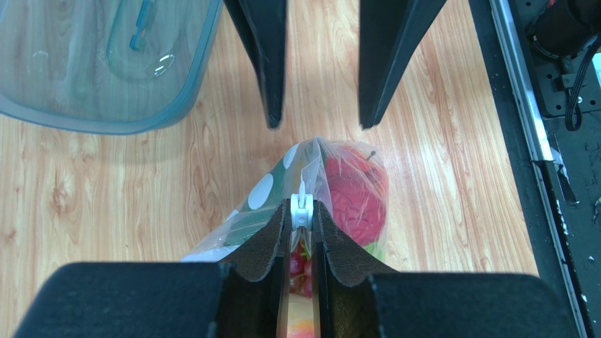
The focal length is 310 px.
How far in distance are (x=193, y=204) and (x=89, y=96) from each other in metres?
0.21

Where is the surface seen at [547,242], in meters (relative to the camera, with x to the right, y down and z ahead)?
(0.283, 0.083, 0.351)

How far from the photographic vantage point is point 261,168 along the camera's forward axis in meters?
0.37

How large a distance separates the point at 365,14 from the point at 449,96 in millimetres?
288

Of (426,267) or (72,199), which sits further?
(72,199)

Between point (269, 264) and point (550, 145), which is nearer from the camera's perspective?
point (269, 264)

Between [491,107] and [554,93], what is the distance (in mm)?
72

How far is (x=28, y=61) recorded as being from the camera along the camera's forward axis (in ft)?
1.34

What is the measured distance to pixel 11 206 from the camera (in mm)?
377

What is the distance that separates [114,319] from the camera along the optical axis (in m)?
0.03

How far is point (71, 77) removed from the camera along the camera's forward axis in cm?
40.4

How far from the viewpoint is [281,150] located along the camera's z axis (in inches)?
14.86

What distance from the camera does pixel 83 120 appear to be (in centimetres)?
31.2

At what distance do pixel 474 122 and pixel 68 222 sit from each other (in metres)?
0.52

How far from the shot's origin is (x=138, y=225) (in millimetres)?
368

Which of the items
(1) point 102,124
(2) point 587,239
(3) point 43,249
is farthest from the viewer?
(3) point 43,249

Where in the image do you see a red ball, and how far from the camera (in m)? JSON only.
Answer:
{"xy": [356, 194], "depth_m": 0.223}

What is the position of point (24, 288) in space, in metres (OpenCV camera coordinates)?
(-0.333, 0.139, 0.359)
